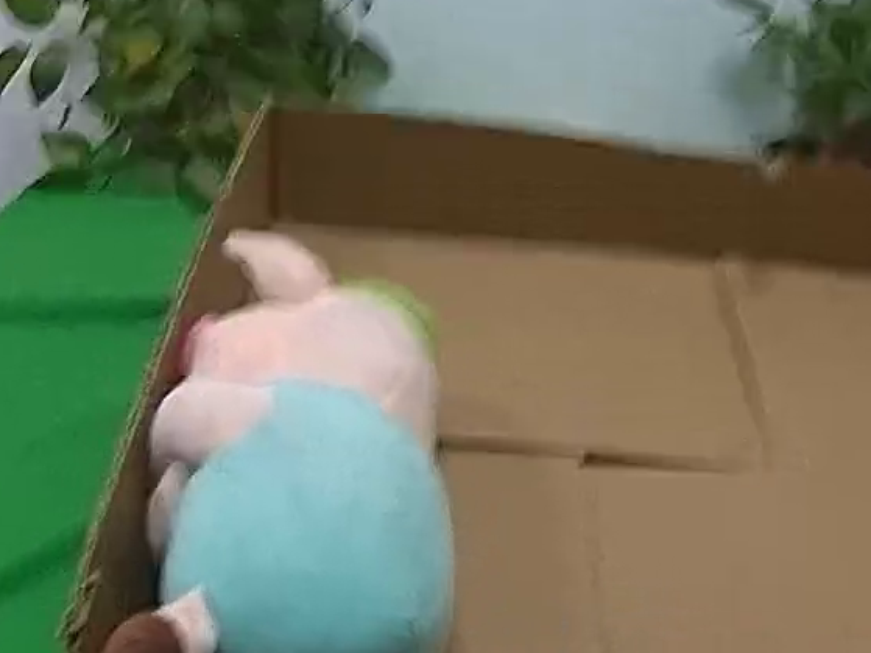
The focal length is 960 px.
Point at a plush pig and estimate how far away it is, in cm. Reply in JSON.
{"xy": [299, 522], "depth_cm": 26.6}
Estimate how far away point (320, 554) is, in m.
0.263
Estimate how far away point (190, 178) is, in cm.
98.2
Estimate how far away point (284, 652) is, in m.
0.254
